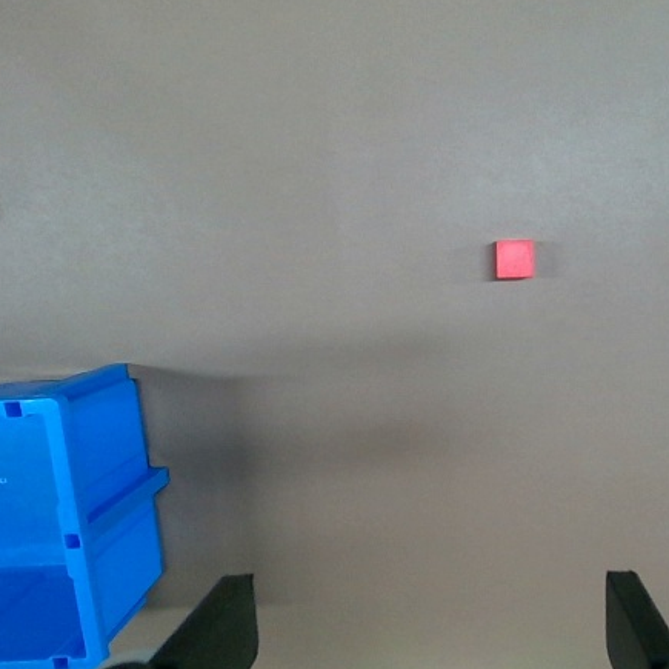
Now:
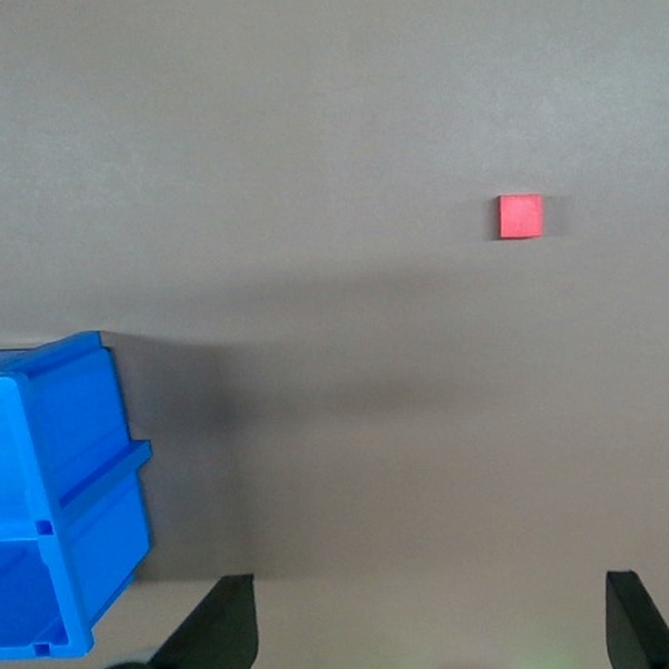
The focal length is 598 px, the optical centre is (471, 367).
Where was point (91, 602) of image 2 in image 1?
[109, 617]
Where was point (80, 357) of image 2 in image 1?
[110, 386]
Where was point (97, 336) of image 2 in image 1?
[125, 368]
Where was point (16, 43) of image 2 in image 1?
[72, 111]
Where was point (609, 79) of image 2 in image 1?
[592, 140]
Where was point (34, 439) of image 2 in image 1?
[69, 457]
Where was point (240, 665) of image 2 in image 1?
on the gripper
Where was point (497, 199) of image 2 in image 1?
[493, 244]
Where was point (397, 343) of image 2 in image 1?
[401, 376]
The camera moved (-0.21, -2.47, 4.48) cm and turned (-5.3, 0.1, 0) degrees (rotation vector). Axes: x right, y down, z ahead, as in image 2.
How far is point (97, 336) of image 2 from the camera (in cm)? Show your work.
In image 1: (125, 368)
Lens distortion: small
With the camera's turn undone = (125, 368) rotated by (5.3, -0.1, 0) degrees = (122, 313)
Parallax in x = 122 - 97 = 25 px
Pixels from centre = 122 - 471 = -349 px
Depth = (focal length * move right - pixels from centre * move ahead) / parallax = (598 * (-0.21) - (-349) * 4.48) / 25 = (-125.58 - (-1563.52)) / 25 = 1437.94 / 25 = 57.5 cm
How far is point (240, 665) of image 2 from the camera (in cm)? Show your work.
In image 1: it moves with the camera, so can't triangulate
Depth: about 13.8 cm
